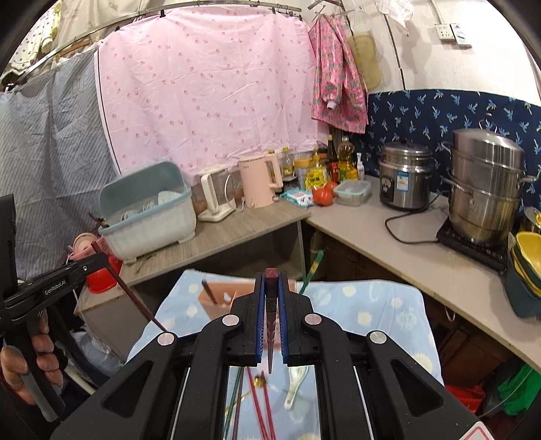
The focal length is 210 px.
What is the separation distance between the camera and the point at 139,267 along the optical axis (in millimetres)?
659

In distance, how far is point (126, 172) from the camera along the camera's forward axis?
30.58 inches

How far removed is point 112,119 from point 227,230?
2.480 ft

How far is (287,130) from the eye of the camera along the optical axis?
1107mm

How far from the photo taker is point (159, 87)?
679 mm

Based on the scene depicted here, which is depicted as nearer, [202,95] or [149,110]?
[149,110]

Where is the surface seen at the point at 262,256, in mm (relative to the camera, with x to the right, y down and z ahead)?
(-57, 163, 1216)

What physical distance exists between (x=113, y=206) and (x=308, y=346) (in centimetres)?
97.6

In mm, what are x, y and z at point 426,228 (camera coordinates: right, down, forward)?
(563, 2, 617)

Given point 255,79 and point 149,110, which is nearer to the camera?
point 149,110

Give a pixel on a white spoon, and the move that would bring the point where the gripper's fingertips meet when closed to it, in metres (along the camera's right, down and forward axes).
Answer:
[295, 385], offset (0.042, 0.253, 0.176)

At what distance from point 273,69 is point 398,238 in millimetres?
1034

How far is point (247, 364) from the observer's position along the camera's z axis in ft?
0.205

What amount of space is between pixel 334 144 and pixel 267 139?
36.8 centimetres

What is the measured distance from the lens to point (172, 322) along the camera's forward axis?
0.487 m

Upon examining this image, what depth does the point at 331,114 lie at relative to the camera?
101.9cm

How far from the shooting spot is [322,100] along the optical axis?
3.135ft

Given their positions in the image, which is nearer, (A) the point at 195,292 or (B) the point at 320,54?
(A) the point at 195,292

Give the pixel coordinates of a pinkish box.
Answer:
(220, 300)
